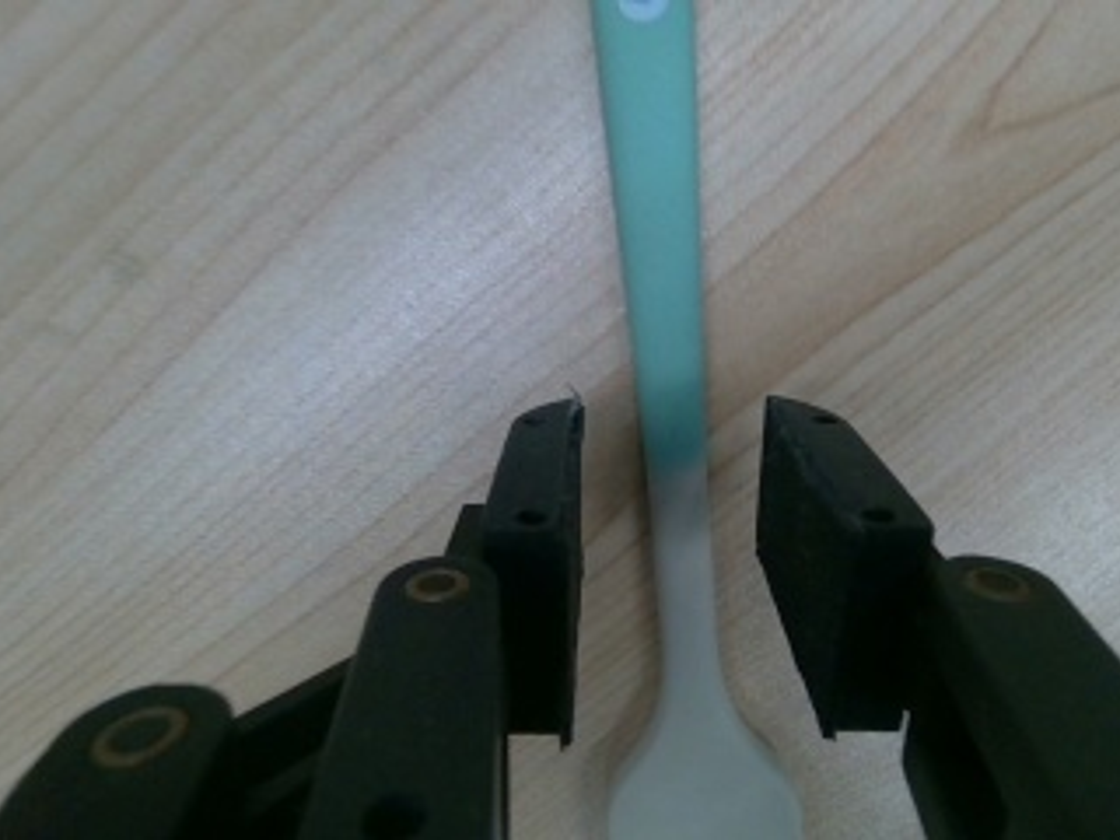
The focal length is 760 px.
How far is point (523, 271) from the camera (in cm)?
11.8
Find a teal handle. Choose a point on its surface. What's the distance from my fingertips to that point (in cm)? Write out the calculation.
Where the fingertips would meet: pixel (660, 470), depth ≈ 11.4 cm
Teal handle: pixel (663, 264), depth ≈ 11.3 cm
Forward = object depth - fingertip depth = 11.3 - 11.4 = -0.1 cm
Right of the fingertips ≈ 0.1 cm
Down from the fingertips ≈ -3.1 cm
Total distance = √(forward² + right² + down²) = √((-0.1)² + 0.1² + (-3.1)²) = 3.1 cm
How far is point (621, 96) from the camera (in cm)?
11.0
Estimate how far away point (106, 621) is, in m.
0.13
